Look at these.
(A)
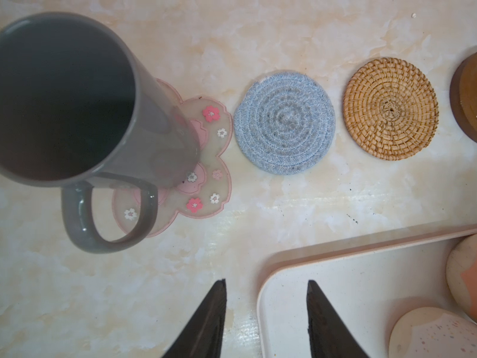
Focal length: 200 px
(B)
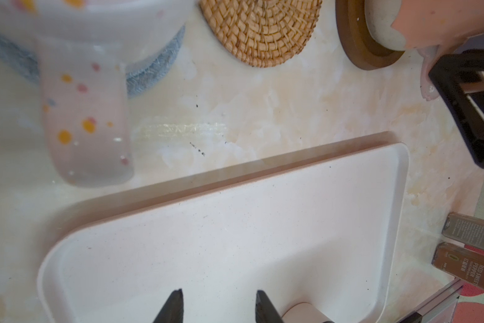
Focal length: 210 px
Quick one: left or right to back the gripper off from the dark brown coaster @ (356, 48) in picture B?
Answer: left
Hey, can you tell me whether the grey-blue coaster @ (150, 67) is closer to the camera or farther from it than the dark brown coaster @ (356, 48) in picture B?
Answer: closer
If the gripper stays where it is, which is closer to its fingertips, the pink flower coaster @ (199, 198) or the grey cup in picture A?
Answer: the pink flower coaster
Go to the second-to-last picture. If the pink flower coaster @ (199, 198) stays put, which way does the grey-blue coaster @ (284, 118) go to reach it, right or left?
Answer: left
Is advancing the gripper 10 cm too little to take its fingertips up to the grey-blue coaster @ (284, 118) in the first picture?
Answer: yes
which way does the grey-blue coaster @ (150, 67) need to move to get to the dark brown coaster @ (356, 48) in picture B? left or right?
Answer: right
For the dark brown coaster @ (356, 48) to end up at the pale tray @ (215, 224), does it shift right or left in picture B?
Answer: left
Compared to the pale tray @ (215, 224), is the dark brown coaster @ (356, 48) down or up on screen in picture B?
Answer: up
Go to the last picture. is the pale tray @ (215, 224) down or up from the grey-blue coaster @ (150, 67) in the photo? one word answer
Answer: down
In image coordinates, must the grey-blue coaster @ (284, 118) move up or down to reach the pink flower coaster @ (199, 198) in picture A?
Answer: down
